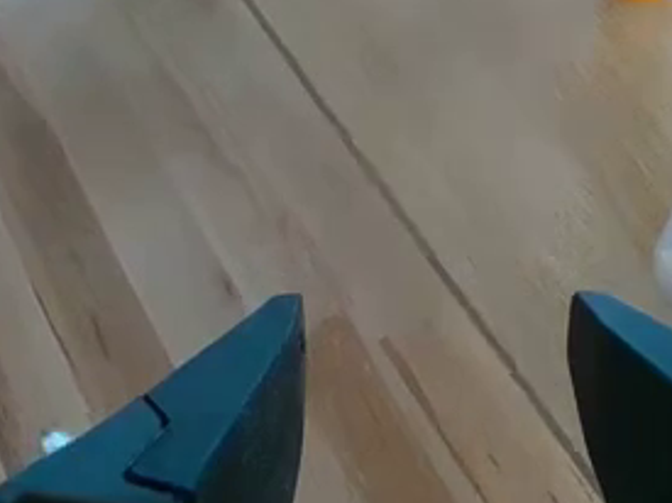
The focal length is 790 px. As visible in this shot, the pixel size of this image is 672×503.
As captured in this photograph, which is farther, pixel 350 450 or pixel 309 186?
pixel 309 186

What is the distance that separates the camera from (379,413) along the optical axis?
1.203 ft

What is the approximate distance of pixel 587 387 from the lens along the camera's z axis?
99mm

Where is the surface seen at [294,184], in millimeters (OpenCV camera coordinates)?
(-21, -35, 414)

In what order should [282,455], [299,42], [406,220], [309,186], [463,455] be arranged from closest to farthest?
[282,455] → [406,220] → [299,42] → [463,455] → [309,186]

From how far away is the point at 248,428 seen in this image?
2.91 inches

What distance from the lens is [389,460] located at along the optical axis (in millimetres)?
359

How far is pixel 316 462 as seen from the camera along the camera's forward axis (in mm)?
362

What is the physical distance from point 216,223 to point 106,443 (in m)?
0.347

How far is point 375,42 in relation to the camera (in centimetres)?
26.5

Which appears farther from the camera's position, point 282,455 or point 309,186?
point 309,186

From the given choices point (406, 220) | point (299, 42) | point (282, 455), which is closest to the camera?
point (282, 455)

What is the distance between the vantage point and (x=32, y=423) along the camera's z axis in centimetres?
38.4

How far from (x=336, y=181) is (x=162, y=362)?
0.406 feet

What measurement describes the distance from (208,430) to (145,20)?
436 mm

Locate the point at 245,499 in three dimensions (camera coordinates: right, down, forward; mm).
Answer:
(-8, 22, 75)

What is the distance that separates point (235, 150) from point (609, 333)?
13.80 inches

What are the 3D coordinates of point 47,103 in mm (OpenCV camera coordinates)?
(-162, -84, 451)

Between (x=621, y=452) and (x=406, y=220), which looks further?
(x=406, y=220)

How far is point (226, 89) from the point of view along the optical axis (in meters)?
0.441

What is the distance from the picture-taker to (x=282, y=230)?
0.405 m

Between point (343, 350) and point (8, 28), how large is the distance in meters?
0.286

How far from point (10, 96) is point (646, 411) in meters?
0.444
